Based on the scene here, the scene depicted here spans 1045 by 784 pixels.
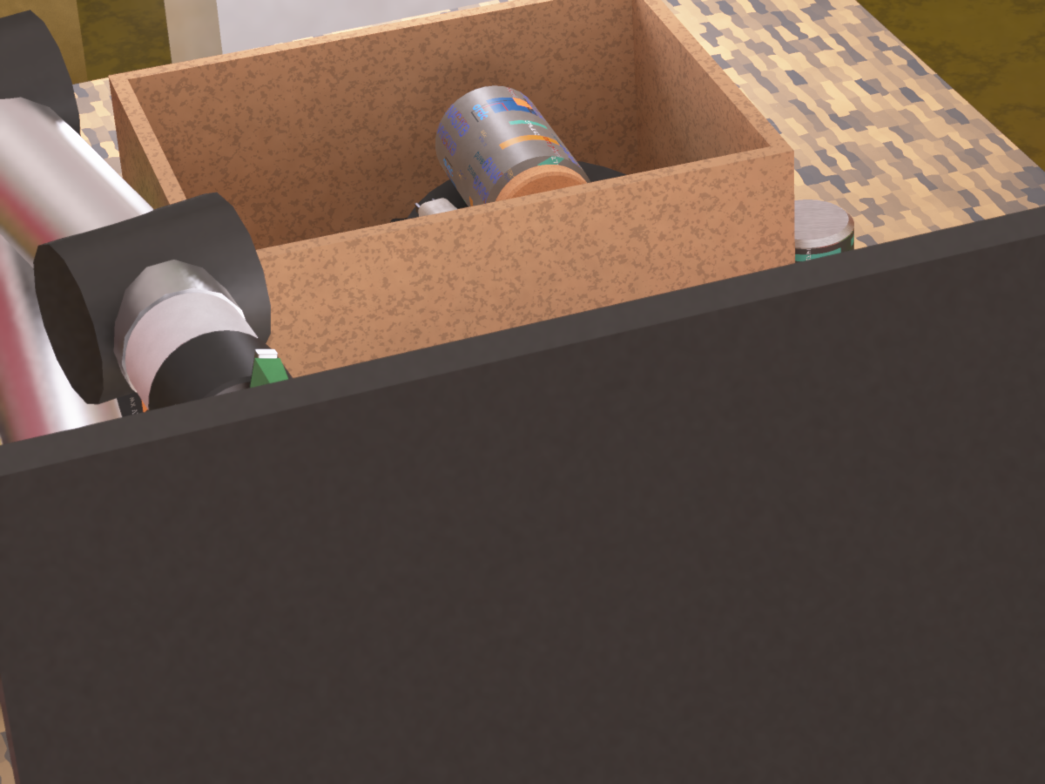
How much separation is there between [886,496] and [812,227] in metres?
0.940

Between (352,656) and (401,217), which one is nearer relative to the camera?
(352,656)

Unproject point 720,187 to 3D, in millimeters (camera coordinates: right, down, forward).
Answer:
(130, -134, 2029)

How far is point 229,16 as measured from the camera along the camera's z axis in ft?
11.401

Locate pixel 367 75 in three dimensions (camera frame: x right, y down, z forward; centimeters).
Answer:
(-11.2, -22.9, 223.5)

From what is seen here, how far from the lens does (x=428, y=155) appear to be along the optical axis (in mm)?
2284

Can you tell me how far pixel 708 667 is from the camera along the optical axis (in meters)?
1.231

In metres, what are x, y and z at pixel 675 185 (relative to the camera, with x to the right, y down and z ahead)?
(0.100, -0.135, 2.018)

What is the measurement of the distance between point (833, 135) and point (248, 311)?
898mm

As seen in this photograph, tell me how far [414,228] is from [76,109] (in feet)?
0.845

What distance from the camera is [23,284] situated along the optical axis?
1816 millimetres

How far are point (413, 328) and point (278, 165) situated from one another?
289mm

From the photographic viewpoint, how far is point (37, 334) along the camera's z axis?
1.821 metres

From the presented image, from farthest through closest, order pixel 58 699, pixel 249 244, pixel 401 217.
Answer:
pixel 401 217 → pixel 249 244 → pixel 58 699

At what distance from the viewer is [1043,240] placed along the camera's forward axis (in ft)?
3.878

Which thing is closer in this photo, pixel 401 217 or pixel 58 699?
pixel 58 699

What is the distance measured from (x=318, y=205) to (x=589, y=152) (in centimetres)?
21.2

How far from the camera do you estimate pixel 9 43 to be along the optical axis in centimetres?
180.6

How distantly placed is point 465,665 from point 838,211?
1.029 m

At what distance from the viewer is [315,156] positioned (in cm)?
225.5

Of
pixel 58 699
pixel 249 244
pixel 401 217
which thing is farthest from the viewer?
pixel 401 217

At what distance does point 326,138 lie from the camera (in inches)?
88.60
